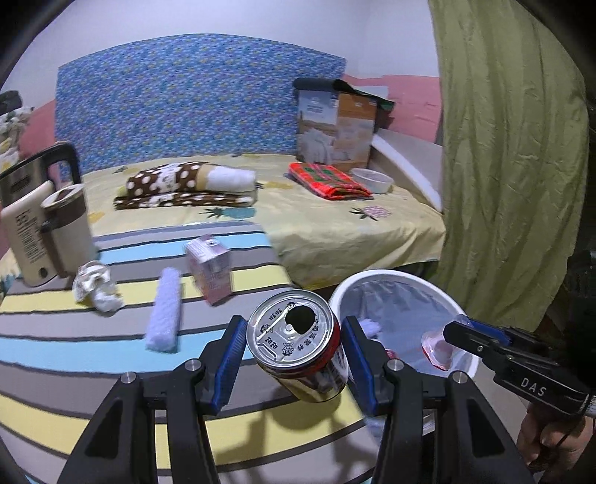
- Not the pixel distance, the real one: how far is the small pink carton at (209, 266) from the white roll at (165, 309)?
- approx. 0.073 m
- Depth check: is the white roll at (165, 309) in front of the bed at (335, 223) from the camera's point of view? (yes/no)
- yes
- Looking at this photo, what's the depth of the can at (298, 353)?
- approx. 0.104 m
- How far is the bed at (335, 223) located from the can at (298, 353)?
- approx. 0.621 m
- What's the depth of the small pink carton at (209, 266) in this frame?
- approx. 0.239 m
